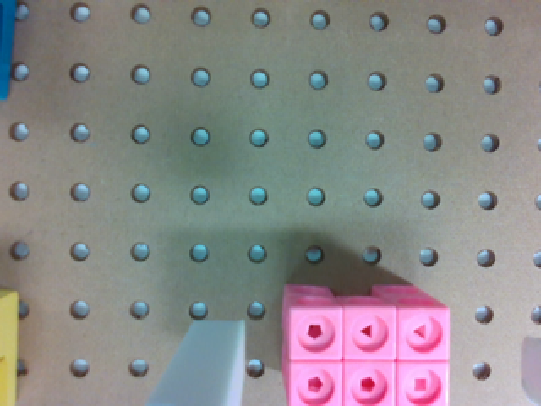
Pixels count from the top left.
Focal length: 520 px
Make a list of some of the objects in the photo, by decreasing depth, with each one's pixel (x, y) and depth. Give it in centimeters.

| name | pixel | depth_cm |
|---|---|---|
| yellow plastic block | [9, 300] | 21.6 |
| blue plastic object | [7, 46] | 21.6 |
| pink plastic block | [366, 383] | 19.6 |
| pink plastic block | [418, 383] | 19.6 |
| pink plastic block | [308, 383] | 19.6 |
| pink plastic block | [311, 329] | 19.3 |
| pink plastic block | [423, 322] | 19.3 |
| pink plastic block | [369, 322] | 19.1 |

